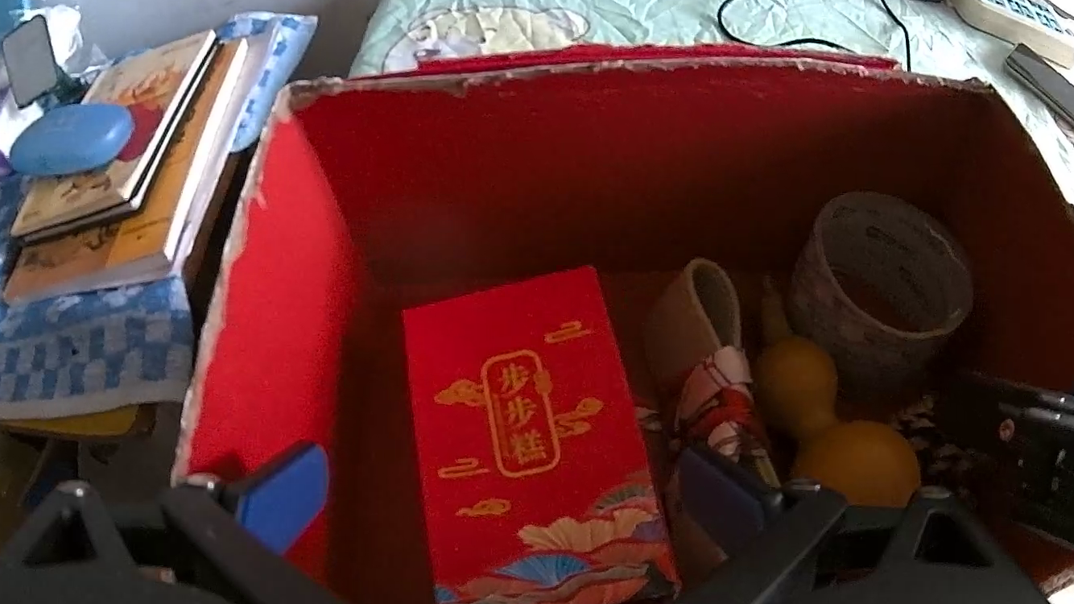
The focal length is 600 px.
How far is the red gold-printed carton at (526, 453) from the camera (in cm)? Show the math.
Real size ≈ 8.0 cm
Edge pixels: (419, 478), (640, 428)
Size in pixels = √((640 − 419)² + (478 − 428)²) = 227 px
Distance from the camera = focal length × real size ÷ size in pixels = 600 × 8.0 ÷ 227 = 21.1 cm
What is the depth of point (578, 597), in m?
0.180
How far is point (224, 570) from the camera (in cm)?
6.8
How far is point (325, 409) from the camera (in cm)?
22.5
